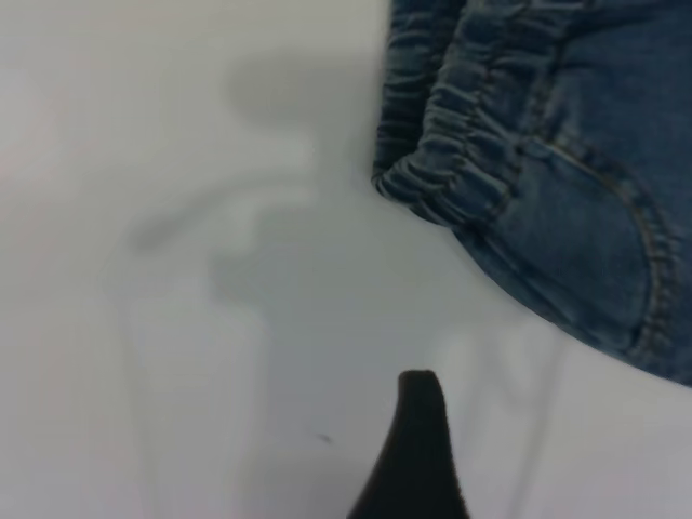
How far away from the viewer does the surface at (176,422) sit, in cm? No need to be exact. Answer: 28 cm
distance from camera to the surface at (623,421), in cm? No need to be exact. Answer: 29 cm
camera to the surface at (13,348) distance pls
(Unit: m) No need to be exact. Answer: 0.27 m
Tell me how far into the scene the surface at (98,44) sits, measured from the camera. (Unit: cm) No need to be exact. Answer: 27 cm
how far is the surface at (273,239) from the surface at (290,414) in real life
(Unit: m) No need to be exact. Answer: 0.07 m
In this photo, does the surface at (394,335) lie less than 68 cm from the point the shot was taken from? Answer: Yes
